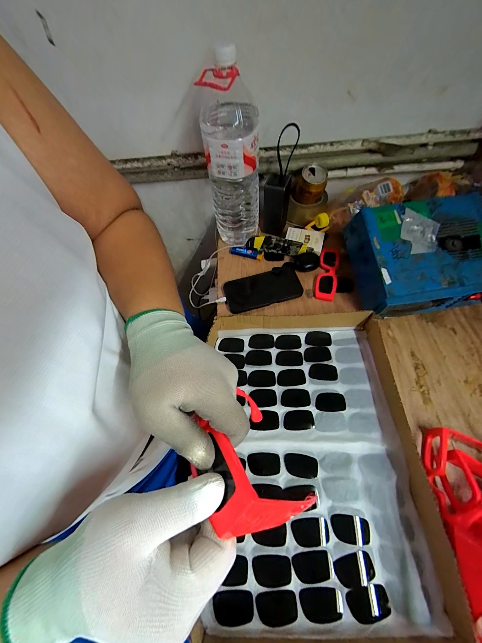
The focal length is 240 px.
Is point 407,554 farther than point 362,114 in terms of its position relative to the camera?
No

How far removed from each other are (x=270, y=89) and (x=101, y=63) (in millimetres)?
315

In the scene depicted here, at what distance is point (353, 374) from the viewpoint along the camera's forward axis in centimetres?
42.5

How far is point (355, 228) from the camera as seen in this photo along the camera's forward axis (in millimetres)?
494

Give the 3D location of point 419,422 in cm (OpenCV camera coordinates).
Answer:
(29.6, 16.8, 39.4)

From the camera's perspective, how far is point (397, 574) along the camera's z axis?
300mm

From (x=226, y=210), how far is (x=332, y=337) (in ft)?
1.163

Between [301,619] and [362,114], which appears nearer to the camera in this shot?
[301,619]

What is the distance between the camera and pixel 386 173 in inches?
23.70

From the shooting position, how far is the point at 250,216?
0.551 metres

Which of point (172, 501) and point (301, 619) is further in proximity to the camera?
point (301, 619)

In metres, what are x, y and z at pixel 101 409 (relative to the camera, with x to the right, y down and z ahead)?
(-0.133, 0.084, 0.227)

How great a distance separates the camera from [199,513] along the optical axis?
6.12 inches

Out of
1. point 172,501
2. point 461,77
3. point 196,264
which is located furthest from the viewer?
point 196,264

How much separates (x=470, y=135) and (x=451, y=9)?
15.24 inches

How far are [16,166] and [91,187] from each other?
0.237ft

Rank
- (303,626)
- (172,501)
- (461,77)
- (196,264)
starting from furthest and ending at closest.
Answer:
(196,264), (461,77), (303,626), (172,501)

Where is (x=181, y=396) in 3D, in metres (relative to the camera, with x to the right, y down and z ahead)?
(-0.044, 0.056, 0.177)

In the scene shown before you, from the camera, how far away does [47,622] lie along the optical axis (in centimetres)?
13.8

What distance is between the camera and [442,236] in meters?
0.442

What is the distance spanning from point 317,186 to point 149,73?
398 mm

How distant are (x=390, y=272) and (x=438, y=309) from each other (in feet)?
0.519

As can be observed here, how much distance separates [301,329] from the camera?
460 millimetres
